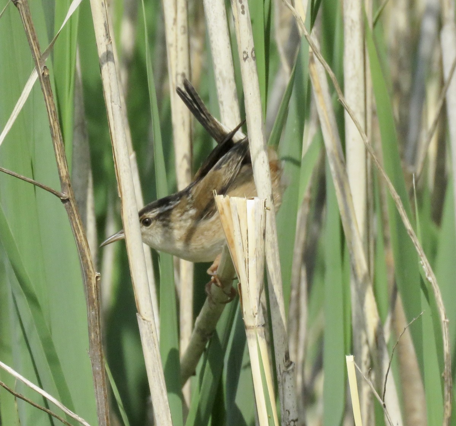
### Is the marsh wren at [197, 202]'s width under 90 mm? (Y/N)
Y

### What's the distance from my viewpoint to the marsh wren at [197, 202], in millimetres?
462 mm

